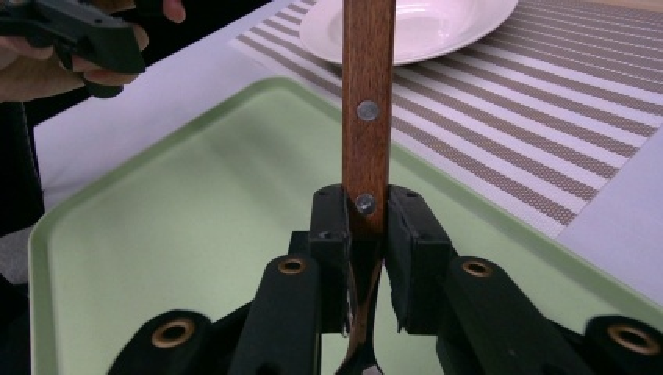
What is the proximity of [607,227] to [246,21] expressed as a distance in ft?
1.638

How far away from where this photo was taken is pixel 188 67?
1.471ft

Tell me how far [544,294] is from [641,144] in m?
0.130

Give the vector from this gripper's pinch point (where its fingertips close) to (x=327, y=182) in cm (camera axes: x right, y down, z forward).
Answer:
(-1.1, -1.0, 14.3)

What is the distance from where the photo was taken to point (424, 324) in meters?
0.076

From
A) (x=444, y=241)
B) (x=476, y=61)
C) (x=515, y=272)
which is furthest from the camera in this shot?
(x=476, y=61)

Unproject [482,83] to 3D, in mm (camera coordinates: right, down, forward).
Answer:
(129, -88, 288)

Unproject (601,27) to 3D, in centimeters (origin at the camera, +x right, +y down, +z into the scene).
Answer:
(23.9, -14.2, 29.9)

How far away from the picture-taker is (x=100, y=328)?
0.726 feet

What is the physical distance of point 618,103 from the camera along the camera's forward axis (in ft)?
0.787

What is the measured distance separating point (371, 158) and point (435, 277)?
0.104ft

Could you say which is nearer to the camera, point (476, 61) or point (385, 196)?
point (385, 196)

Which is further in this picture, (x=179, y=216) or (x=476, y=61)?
(x=476, y=61)

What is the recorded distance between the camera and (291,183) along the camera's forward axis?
0.264 meters

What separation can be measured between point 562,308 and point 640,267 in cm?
4.8

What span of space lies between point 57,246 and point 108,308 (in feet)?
0.325

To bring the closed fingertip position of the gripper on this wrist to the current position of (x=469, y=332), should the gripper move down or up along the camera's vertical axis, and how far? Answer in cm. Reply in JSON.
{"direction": "down", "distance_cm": 1.8}

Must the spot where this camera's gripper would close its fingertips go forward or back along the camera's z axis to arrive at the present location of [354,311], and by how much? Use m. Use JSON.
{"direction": "back", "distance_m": 0.022}

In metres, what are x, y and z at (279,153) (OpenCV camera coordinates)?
(-0.044, -0.028, 0.289)

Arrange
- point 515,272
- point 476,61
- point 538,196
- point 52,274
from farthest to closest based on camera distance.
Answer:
point 476,61, point 52,274, point 538,196, point 515,272

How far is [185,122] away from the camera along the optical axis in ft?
1.195

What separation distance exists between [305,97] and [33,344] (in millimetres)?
270

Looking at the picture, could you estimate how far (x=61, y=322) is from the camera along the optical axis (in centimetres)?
23.2

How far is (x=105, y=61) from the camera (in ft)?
0.512

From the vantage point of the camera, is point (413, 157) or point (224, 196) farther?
point (224, 196)

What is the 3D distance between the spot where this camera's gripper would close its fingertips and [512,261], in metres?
0.120

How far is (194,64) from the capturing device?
0.450 m
